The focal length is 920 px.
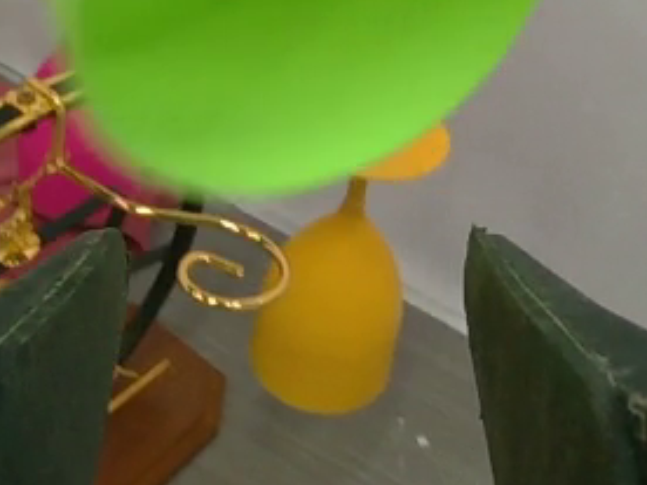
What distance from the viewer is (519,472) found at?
122 mm

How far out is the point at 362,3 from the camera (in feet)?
0.545

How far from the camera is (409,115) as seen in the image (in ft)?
0.548

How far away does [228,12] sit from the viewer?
163mm

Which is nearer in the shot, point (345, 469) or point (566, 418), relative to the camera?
point (566, 418)

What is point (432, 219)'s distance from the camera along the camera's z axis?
0.708 metres

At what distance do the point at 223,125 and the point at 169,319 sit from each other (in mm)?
530

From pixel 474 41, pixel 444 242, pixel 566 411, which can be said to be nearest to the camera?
pixel 566 411

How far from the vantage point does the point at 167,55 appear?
6.17 inches

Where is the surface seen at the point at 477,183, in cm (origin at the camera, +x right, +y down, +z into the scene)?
(11.1, -4.3, 66.9)

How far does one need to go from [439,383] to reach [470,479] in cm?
7.6

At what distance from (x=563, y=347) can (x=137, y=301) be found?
1.987ft

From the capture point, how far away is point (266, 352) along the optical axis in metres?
0.514

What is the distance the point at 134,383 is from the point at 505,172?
29.0 centimetres

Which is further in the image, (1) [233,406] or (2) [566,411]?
(1) [233,406]

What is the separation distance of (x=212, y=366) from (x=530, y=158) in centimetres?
26.1

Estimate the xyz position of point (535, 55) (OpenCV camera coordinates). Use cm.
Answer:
(13.7, -12.1, 58.7)

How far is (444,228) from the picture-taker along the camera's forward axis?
707 mm

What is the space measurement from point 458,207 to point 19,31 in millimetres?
437

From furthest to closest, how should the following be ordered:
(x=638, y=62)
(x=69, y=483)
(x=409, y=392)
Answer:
1. (x=409, y=392)
2. (x=638, y=62)
3. (x=69, y=483)

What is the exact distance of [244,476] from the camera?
0.602 meters

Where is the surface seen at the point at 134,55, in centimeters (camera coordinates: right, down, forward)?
(-3.2, -3.2, 15.2)

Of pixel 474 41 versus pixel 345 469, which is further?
pixel 345 469
